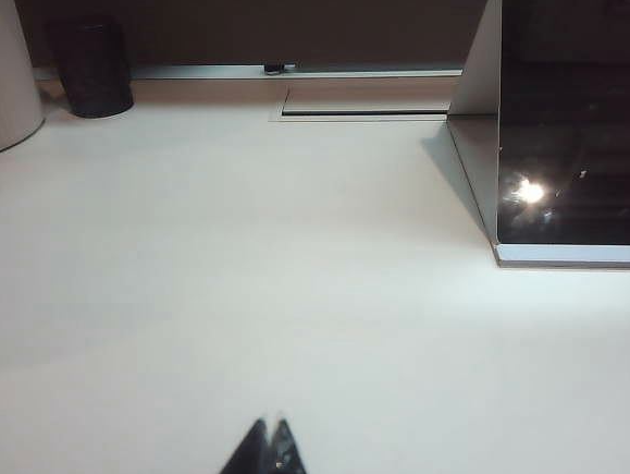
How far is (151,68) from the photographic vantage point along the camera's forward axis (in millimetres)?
675

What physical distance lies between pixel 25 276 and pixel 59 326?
0.212ft

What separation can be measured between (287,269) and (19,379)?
16.6 cm

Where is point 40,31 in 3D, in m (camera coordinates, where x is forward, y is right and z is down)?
(0.650, -0.357, -0.268)

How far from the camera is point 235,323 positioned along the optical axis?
29.6 cm

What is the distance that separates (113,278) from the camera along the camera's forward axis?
0.335m

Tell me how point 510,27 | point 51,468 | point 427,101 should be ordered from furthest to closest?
point 427,101
point 510,27
point 51,468

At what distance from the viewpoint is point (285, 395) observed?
0.253 metres

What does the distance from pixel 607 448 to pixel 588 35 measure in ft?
0.875

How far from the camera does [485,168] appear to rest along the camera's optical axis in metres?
0.427

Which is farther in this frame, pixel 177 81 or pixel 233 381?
pixel 177 81

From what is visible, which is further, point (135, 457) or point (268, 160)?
point (268, 160)

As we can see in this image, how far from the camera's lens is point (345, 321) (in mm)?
293

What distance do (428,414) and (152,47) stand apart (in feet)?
1.960

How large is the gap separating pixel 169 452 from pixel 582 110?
334 mm

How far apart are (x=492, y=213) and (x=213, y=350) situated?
227 mm

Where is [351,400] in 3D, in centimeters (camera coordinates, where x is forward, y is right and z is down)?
(24.9, 1.9, 8.3)

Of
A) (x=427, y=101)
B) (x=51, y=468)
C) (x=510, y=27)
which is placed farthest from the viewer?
(x=427, y=101)

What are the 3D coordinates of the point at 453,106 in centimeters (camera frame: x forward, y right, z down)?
(50.7, 14.2, -13.4)

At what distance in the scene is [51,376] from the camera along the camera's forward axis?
0.885 ft

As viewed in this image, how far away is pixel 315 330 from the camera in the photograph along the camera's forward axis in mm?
289

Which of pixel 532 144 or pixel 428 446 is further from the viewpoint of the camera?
pixel 532 144

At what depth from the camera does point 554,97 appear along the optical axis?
0.343 metres
